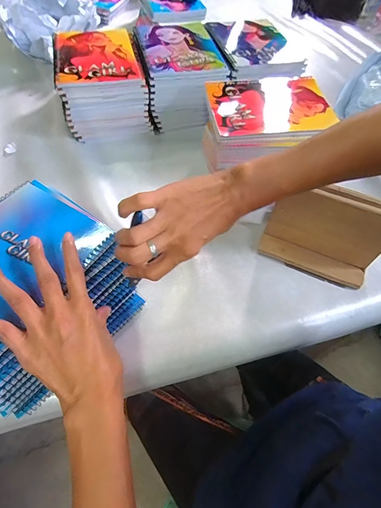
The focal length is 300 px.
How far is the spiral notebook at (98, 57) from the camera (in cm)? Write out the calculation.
Endpoints: (54, 60), (135, 55)
Physical span ≈ 15.6 cm
Span in pixels = √((135 − 54)² + (60 − 55)²) = 81 px
Depth = focal length × physical span / span in pixels = 300 × 15.6 / 81 = 57.8 cm
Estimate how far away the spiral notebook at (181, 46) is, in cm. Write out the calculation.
Endpoints: (135, 28), (228, 72)
Physical span ≈ 20.8 cm
Span in pixels = √((228 − 135)² + (72 − 28)²) = 103 px
Depth = focal length × physical span / span in pixels = 300 × 20.8 / 103 = 60.6 cm
